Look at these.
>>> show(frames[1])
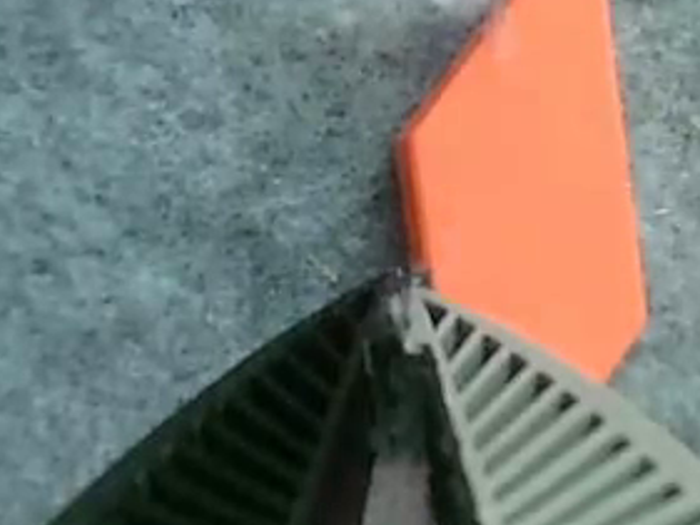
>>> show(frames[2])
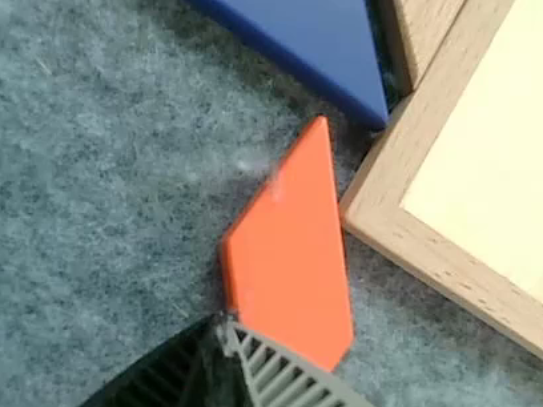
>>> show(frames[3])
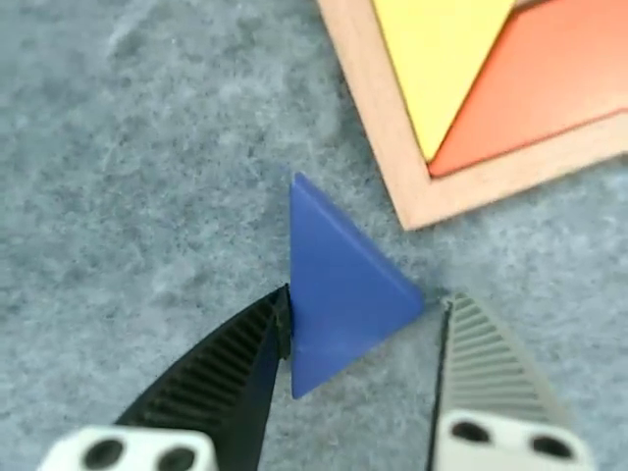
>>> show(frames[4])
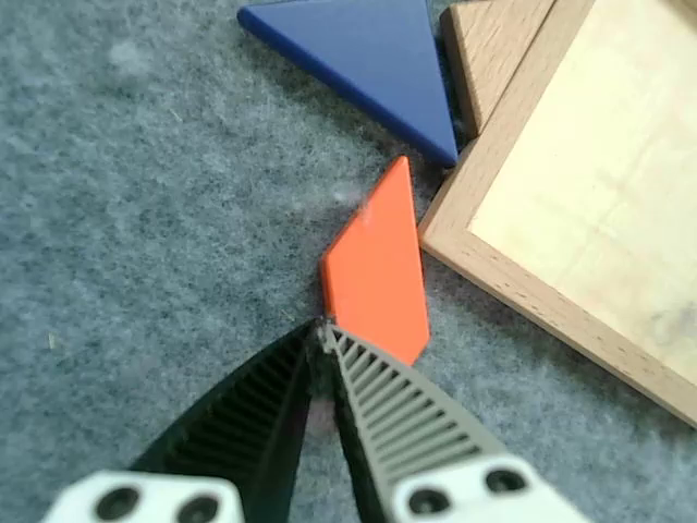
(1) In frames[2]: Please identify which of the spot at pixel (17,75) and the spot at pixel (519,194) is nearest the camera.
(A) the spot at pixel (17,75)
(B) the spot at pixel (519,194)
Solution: A
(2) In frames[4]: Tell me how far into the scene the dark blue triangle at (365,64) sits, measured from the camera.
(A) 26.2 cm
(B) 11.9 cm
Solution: B
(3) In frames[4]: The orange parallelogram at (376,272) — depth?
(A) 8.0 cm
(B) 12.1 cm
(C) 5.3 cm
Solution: B
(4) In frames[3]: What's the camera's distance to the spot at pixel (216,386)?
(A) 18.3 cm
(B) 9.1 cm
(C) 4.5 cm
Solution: B
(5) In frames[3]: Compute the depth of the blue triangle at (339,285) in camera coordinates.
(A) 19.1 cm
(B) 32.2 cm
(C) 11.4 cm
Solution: C
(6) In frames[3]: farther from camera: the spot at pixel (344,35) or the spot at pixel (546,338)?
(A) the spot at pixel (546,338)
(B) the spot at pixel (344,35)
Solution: A
